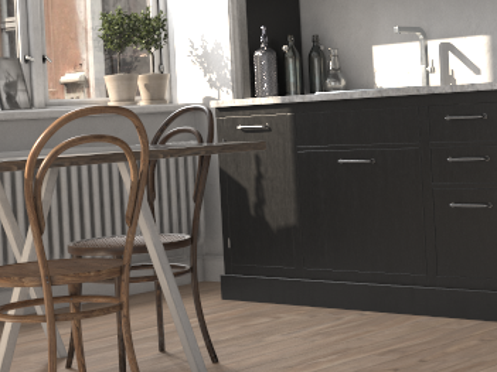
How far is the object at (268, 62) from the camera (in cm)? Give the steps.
Edges: (263, 26), (266, 97)
Real size ~ 34.5 cm
Size in pixels = sqrt((266 - 263)**2 + (97 - 26)**2) = 71 px
Focal length ~ 1260 px
Distance from the camera = focal length * real size / size in pixels = 1260 * 34.5 / 71 = 612.3 cm
